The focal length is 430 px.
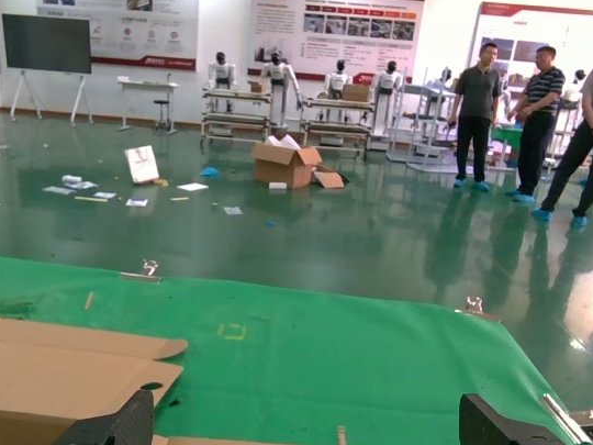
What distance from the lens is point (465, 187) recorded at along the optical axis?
4798mm

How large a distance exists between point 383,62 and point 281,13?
156.7cm

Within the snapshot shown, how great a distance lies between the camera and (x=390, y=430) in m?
0.474

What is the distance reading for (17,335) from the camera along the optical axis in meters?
0.556

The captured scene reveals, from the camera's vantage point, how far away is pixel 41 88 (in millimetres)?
6192

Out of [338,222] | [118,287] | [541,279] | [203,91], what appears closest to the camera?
[118,287]

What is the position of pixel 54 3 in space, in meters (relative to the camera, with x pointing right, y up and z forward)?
(-3.421, 3.090, 5.874)

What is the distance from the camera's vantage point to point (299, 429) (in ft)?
1.519

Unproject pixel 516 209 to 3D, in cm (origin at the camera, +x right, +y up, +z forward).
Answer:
(207.3, 12.5, 410.8)

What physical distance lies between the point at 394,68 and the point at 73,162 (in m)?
4.290

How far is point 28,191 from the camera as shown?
347.2 centimetres

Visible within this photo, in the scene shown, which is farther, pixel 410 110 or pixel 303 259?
pixel 410 110

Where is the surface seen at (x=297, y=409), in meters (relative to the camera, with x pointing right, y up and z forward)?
(0.000, -0.213, 0.490)

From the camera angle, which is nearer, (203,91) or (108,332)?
(108,332)

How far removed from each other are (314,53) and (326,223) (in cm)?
352.1

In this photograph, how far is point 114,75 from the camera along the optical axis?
244.12 inches

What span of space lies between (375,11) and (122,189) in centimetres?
418.0

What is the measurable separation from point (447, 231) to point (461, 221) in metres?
0.346

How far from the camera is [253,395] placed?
50.5cm

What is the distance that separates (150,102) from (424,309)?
6391 millimetres

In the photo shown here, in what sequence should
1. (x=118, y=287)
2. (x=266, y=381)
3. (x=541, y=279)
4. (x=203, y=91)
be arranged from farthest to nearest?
(x=203, y=91) > (x=541, y=279) > (x=118, y=287) > (x=266, y=381)

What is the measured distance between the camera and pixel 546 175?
5178 millimetres

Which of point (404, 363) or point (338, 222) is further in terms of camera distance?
point (338, 222)
